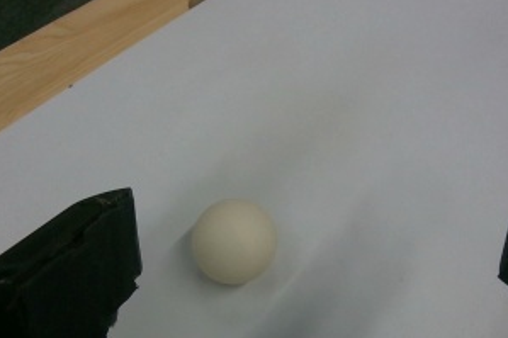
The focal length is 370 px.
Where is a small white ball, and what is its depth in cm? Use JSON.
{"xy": [233, 238], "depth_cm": 16.1}
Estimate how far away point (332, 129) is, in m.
0.24
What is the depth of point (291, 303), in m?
0.18
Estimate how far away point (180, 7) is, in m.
0.33
